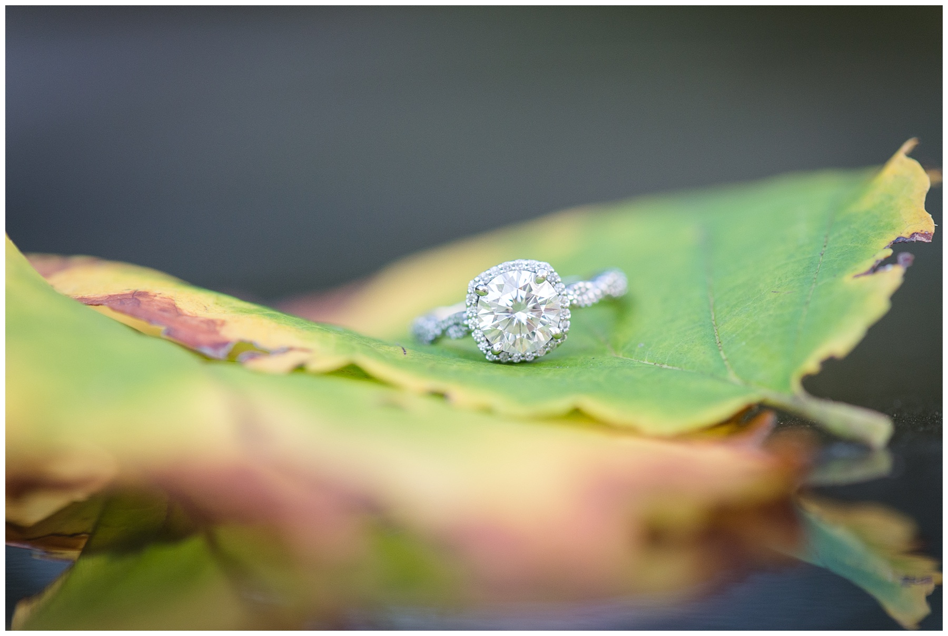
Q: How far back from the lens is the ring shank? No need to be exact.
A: About 93 millimetres from the camera.
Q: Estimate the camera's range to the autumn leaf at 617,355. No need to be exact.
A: Estimated at 85 millimetres.
